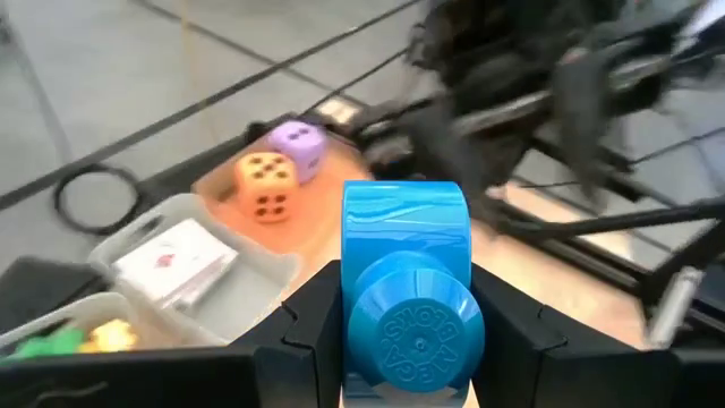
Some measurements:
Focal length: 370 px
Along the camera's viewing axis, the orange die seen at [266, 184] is fifty-three centimetres out.
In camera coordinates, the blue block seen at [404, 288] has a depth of seven centimetres.
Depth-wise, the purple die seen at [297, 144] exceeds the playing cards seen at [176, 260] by twenty centimetres.
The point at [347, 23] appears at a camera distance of three hundred eighty-eight centimetres.
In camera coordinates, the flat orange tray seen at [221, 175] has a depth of fifty-six centimetres.
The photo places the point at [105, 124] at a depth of one hundred eighty-eight centimetres.
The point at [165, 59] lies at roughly two hundred forty-eight centimetres from the camera.
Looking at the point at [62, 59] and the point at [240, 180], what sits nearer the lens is the point at [240, 180].
